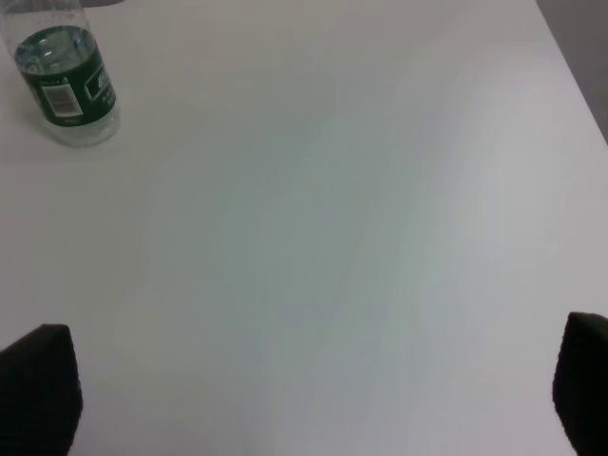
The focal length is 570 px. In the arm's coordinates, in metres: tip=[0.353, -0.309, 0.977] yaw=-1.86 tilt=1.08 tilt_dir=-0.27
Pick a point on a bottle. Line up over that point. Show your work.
Bottle: at (64, 85)
Spot straight below the gripper: below the image
Offset right in the image ≈ -0.174 m
Offset up in the image ≈ 0.284 m
Image right, in the arm's axes = (cos(yaw), sin(yaw)) = (cos(-1.86), sin(-1.86)) = (-0.285, -0.958)
Image up, in the arm's axes = (-sin(yaw), cos(yaw)) = (0.958, -0.285)
Move = offset right × image right + offset up × image up = -0.174 × (-0.285, -0.958) + 0.284 × (0.958, -0.285) = (0.322, 0.086) m
New position = tip + move = (0.353, -0.309) + (0.322, 0.086) = (0.675, -0.223) m
Length of the move = √(0.322² + 0.086²) = 0.333 m
Lined up before moving (within 0.02 m)? 0.333 ≥ 0.02, so no
